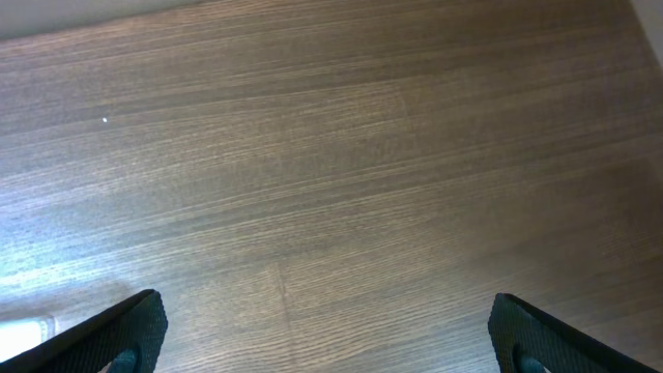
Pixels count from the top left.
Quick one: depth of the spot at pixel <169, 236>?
I'd estimate 31.6 cm.

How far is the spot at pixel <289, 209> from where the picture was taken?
About 32.9 cm from the camera.

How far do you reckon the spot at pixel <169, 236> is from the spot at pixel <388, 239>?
It comes to 21.0 cm.

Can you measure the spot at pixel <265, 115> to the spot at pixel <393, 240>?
About 18.0 cm apart.

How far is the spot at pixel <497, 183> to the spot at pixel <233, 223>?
~27.2 cm

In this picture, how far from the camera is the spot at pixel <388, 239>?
33.1 cm or so.

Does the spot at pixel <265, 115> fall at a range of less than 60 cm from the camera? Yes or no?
yes

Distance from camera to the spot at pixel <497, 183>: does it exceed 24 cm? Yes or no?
yes

